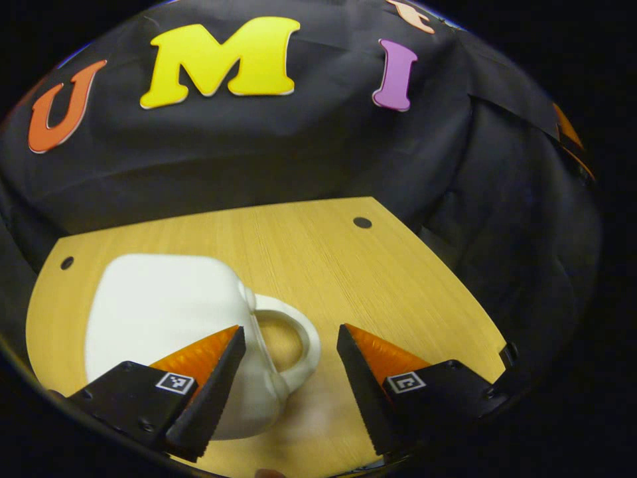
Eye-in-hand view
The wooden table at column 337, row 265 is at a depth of 18 inches.
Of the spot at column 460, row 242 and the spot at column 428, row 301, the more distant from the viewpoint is the spot at column 460, row 242.
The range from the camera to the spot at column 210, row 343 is 4 inches.
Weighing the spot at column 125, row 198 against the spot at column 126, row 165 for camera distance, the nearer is the spot at column 126, row 165.
